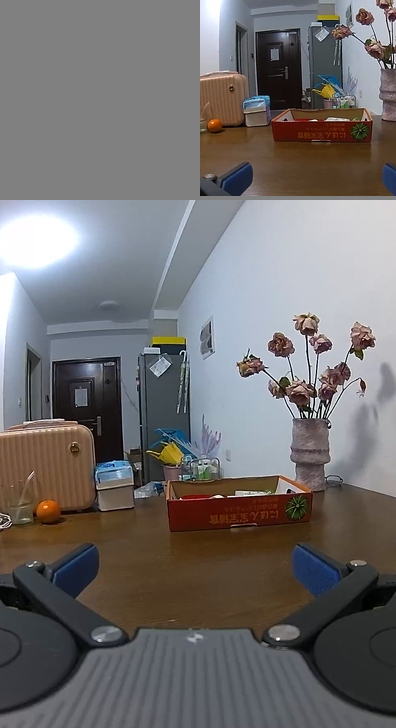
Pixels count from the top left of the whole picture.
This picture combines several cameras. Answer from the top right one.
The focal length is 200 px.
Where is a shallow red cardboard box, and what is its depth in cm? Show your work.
Location: (321, 133)
Endpoints: (271, 125), (372, 125)
Span in the image = 372 − 271 = 101 px
Real span ≈ 32.4 cm
Depth = focal length × real span / span in the image = 200 × 32.4 / 101 = 64.2 cm
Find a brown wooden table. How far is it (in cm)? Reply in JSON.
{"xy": [317, 164], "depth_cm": 48.4}
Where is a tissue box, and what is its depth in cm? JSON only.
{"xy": [256, 111], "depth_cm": 83.8}
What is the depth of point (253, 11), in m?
4.400
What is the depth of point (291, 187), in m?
0.383
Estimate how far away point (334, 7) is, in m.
3.671
